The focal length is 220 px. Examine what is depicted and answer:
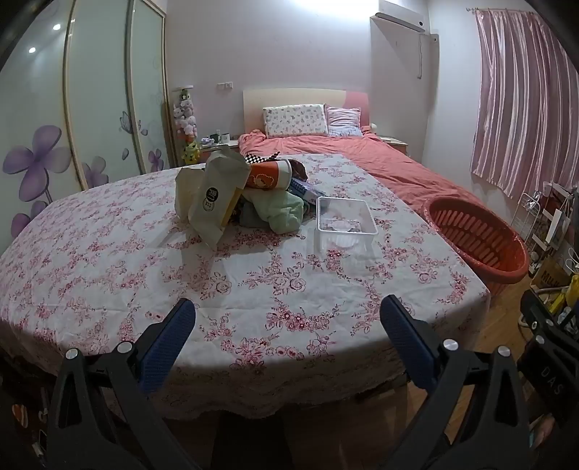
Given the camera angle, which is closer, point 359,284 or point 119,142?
point 359,284

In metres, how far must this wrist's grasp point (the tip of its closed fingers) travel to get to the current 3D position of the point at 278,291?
0.069

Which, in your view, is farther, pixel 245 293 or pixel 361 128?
pixel 361 128

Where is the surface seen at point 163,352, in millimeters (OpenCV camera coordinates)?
(-49, 46, 69)

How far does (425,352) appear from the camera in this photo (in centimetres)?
6.1

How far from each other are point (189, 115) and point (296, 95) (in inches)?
46.82

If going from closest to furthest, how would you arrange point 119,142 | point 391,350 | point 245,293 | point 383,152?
point 391,350, point 245,293, point 119,142, point 383,152

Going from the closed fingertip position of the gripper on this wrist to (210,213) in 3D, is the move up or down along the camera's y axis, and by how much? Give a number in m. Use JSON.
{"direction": "up", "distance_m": 0.060}

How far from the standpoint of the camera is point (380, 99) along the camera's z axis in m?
2.288

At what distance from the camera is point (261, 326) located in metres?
0.167

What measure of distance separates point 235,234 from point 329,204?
144 millimetres

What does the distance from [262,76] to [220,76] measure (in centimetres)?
47.1

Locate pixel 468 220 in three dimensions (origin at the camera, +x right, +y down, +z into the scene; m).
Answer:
(0.447, -0.038, 0.418)

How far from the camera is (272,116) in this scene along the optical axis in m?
2.093

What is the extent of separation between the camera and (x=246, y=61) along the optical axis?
1880 millimetres

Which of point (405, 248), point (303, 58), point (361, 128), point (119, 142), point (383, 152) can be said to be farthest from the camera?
point (361, 128)

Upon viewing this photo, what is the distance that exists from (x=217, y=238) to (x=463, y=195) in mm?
1400

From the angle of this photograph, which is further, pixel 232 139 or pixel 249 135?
pixel 232 139

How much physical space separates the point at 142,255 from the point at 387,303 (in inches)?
11.37

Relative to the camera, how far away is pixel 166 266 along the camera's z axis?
0.232m

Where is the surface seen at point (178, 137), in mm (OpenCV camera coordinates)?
(-1239, -1107, 2126)

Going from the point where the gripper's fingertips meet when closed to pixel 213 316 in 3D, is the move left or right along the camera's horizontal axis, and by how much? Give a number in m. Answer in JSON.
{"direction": "left", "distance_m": 0.064}

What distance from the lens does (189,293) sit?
19.7 centimetres

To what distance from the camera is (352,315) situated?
0.568ft

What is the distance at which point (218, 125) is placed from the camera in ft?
7.367

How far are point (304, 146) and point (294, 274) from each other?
1.821 m

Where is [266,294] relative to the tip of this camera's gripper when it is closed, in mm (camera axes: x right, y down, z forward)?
(-19, 18, 64)
